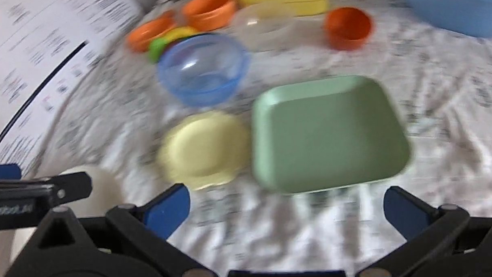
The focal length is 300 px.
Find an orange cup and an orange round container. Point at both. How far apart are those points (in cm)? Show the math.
Orange cup: at (140, 38), depth: about 49.6 cm
Orange round container: at (347, 26), depth: about 39.2 cm
Difference in the image plane: about 35.2 cm
Depth difference = 49.6 - 39.2 = 10.4 cm
Distance = sqrt(difference in the image plane^2 + depth difference^2) = sqrt(35.2^2 + 10.4^2) = 36.7 cm
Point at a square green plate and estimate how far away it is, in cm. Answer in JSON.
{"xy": [336, 132], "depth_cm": 29.3}
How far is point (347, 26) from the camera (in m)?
0.39
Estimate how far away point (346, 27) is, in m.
0.39
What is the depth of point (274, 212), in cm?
24.1
